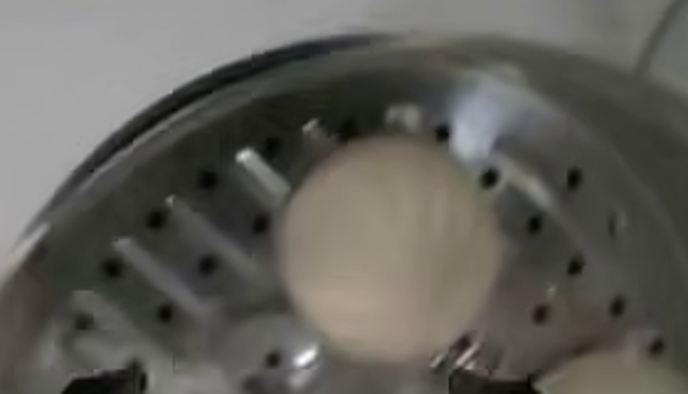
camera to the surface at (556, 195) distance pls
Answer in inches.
From where the picture was taken, the surface at (556, 195) is about 12.3 in away.
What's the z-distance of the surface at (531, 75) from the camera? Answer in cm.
Looking through the camera, the surface at (531, 75) is about 27.0 cm away.
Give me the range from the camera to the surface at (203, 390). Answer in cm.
The camera is separated from the surface at (203, 390) by 28.9 cm.
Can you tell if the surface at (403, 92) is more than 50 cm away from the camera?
no
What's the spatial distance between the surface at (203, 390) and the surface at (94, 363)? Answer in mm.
In the real scene, the surface at (203, 390) and the surface at (94, 363) are separated by 40 mm, point to point.
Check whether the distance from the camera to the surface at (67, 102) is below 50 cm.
yes
